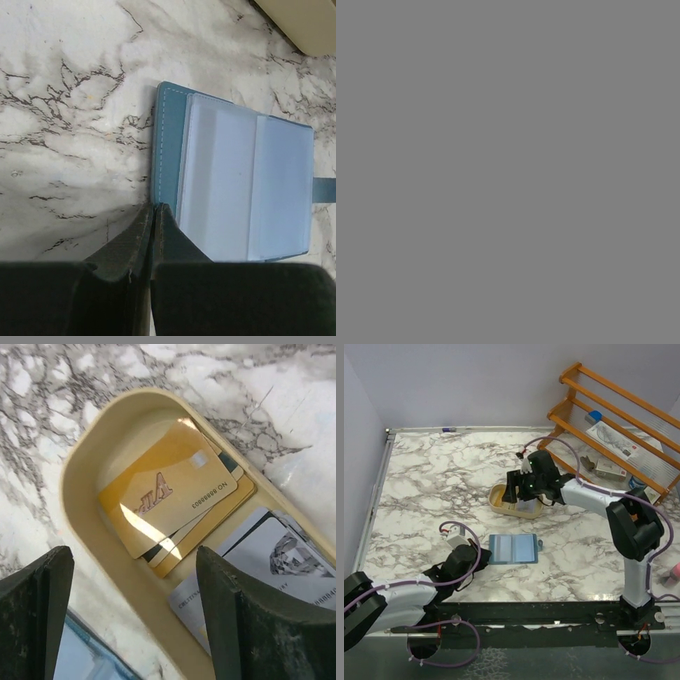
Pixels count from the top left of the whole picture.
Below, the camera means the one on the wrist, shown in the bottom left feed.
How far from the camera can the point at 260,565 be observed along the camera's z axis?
0.569 feet

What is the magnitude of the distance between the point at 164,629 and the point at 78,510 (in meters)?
0.09

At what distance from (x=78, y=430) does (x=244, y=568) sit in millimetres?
157

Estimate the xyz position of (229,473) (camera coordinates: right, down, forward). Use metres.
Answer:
(0.035, -0.022, 0.179)

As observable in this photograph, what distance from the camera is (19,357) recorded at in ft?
0.81

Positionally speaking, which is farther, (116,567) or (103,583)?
(103,583)

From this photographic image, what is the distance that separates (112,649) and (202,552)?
0.14m

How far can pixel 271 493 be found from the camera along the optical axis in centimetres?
16.1

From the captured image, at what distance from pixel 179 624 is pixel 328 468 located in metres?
0.12

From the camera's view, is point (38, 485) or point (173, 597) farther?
point (38, 485)

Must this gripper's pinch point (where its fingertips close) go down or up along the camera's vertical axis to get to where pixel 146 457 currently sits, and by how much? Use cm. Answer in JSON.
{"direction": "up", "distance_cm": 5.5}

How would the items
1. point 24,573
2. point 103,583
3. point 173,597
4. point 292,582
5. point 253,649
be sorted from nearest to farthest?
point 253,649 → point 24,573 → point 292,582 → point 173,597 → point 103,583

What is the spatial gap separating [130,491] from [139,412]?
52mm

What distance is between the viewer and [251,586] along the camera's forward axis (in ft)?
0.31

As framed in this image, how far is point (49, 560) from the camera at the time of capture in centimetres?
11.5

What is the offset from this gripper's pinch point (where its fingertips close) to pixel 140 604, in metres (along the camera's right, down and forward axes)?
(0.001, 0.035, 0.029)

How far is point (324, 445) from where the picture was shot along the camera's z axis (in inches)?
6.70

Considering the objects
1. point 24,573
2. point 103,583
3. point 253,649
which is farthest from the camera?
point 103,583

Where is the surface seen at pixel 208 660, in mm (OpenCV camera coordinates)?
(25, 91, 187)

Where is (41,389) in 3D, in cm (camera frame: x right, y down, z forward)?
(-10.4, -10.0, 24.1)

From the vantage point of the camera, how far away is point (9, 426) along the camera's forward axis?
0.26m

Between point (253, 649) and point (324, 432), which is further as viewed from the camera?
point (324, 432)

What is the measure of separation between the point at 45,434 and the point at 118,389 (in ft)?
0.24

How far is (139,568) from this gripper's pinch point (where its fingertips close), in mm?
58

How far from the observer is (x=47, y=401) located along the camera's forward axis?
0.787 ft

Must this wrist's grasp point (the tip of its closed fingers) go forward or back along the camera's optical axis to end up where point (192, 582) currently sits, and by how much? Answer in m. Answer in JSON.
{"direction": "forward", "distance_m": 0.042}

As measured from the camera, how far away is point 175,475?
0.628 feet
